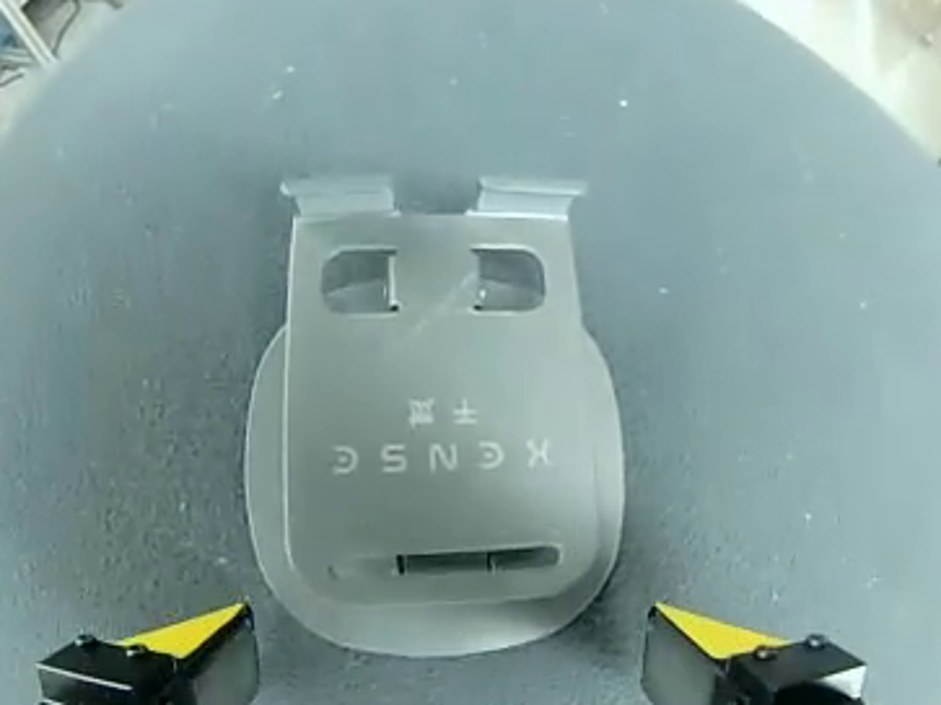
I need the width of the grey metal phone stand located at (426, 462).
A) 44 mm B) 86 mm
B) 86 mm
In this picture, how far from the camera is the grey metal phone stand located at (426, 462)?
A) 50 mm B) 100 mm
B) 100 mm
